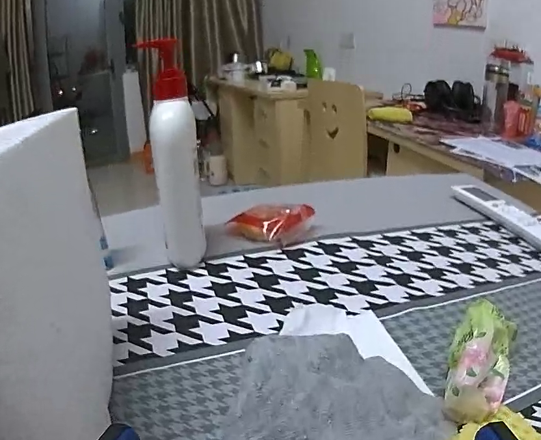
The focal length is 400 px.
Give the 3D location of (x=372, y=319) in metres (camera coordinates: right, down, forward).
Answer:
(0.071, 0.068, 0.265)

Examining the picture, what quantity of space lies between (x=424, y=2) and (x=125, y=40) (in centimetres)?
287.1

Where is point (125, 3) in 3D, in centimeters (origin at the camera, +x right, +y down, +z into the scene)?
(-138.6, -212.6, 325.1)

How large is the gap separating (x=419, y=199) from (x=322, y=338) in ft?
1.241

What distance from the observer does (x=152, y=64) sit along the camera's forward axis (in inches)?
133.43

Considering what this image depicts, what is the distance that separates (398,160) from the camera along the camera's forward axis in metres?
0.992

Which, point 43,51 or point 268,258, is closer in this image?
point 268,258

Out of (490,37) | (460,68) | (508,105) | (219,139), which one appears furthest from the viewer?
(219,139)

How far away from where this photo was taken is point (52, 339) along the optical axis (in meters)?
0.138

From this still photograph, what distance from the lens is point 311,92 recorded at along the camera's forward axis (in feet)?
4.314

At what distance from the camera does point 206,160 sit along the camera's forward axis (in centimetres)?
291.6

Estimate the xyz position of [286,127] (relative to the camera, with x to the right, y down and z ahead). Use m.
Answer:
(0.066, -0.427, 1.805)

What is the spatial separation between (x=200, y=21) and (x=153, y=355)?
3763 millimetres

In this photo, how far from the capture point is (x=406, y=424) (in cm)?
14.9

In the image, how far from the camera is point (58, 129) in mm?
175

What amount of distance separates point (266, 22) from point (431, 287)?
3.624m

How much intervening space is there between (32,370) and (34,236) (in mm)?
51

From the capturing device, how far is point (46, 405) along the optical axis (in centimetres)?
11.7

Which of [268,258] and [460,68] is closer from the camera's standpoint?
[268,258]

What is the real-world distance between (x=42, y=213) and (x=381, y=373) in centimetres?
17.9

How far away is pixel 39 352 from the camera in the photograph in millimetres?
122

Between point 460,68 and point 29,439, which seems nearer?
point 29,439

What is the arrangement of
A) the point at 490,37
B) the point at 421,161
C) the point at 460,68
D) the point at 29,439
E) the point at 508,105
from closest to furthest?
the point at 29,439
the point at 421,161
the point at 508,105
the point at 490,37
the point at 460,68
